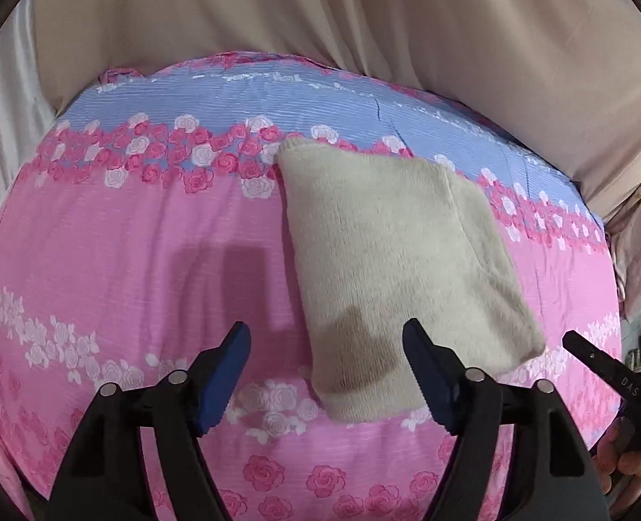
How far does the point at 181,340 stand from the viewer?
0.206 metres

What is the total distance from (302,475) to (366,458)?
0.062 metres

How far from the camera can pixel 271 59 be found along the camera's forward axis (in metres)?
0.344

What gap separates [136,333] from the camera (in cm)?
19.7

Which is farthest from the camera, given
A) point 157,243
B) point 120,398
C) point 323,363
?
point 157,243

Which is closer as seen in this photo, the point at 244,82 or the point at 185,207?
the point at 185,207

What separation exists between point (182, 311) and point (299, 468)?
0.180 m

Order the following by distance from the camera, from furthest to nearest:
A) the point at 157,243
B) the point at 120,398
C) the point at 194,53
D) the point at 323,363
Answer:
1. the point at 194,53
2. the point at 157,243
3. the point at 323,363
4. the point at 120,398

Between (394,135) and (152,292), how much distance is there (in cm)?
34.4

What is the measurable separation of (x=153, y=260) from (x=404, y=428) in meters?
0.298

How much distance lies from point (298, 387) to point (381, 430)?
92 mm

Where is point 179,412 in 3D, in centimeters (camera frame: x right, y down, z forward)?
(-3.9, 4.2, 5.6)

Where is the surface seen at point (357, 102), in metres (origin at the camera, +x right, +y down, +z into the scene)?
(0.054, -0.231, 0.334)

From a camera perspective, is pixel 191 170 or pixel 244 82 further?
pixel 244 82

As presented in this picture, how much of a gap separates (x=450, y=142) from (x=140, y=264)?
0.428m

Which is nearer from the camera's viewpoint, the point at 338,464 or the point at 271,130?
the point at 338,464

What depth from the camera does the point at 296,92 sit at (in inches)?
13.11

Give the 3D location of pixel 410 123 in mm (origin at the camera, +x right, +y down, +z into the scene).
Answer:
(128, -195, 324)

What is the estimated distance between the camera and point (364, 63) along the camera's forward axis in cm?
34.2

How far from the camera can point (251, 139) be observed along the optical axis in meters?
0.295

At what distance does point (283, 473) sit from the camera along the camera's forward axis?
0.180m

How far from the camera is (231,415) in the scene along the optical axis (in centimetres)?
19.3

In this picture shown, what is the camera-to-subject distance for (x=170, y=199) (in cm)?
25.0
